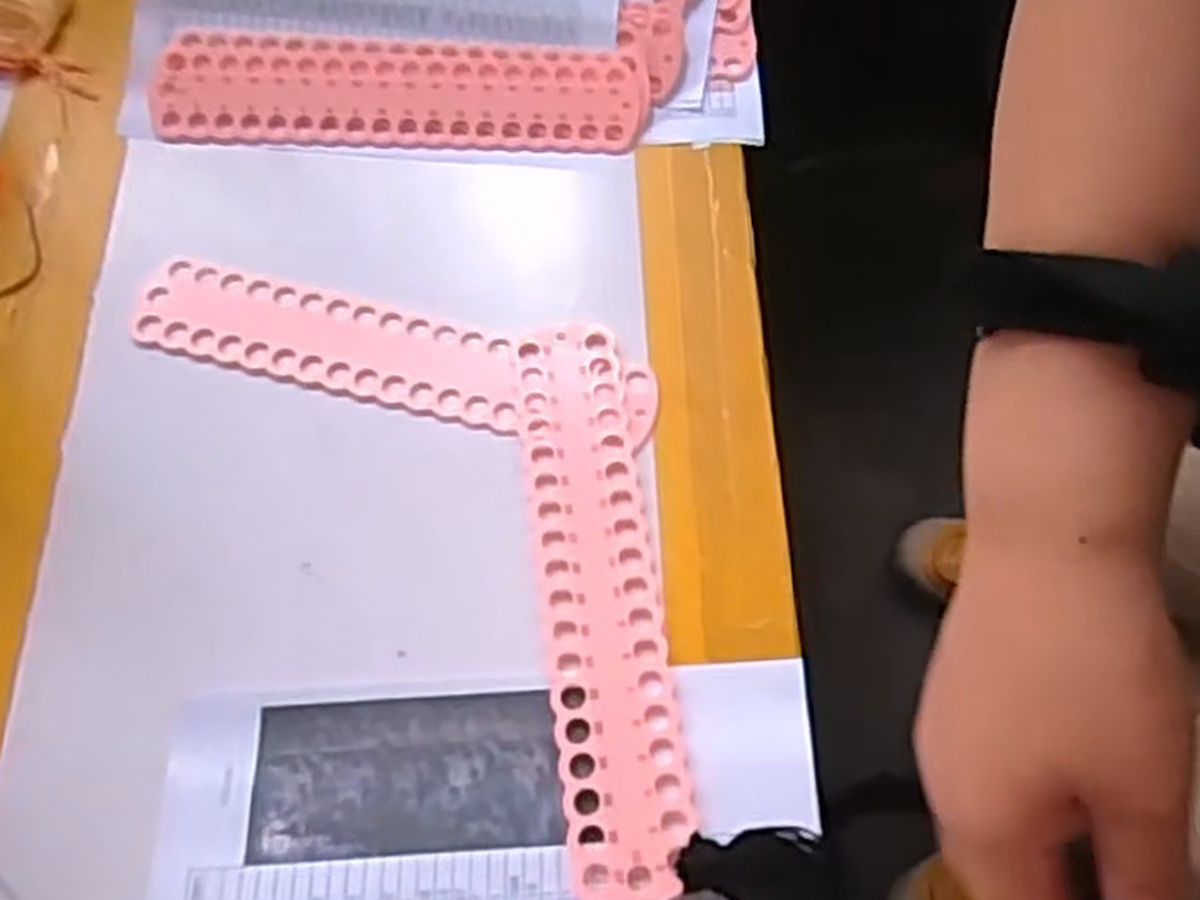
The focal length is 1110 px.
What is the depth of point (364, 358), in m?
0.60
